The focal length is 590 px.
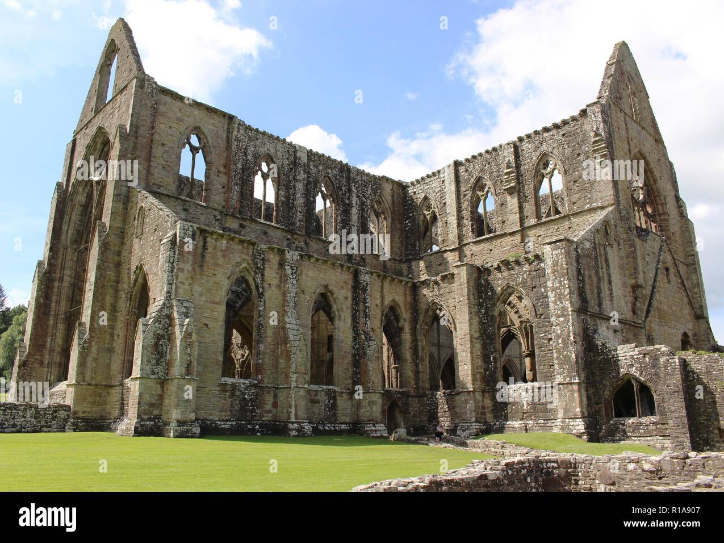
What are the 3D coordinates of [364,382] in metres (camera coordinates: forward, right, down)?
(25.39, 0.10, 4.75)

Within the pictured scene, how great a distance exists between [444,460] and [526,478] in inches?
115

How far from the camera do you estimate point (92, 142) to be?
91.7 ft

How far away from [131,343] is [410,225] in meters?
17.4

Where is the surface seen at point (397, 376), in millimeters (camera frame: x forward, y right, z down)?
(28992, 1719, 5121)

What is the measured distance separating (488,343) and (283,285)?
9346mm

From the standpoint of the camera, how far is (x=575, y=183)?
1091 inches

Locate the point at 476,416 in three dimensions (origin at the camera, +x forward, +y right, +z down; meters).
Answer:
(24.82, 4.77, 6.04)

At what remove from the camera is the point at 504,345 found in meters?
35.3

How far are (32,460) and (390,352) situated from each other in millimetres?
19897

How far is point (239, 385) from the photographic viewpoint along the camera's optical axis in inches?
857

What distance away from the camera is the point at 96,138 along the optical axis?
27.8 meters

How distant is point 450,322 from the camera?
1083 inches

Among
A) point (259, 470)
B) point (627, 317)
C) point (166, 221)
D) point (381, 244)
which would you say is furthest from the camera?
point (381, 244)

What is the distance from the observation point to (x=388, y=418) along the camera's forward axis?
27474 mm

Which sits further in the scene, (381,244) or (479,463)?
(381,244)

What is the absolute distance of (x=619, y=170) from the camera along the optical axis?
2722 centimetres

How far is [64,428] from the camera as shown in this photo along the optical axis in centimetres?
2141

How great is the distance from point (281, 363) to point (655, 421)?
44.4 feet

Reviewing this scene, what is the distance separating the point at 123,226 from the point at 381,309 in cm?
1190

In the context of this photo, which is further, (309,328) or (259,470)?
(309,328)

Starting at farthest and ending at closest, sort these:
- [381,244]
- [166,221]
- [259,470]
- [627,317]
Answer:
[381,244], [627,317], [166,221], [259,470]

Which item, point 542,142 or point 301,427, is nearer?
point 301,427
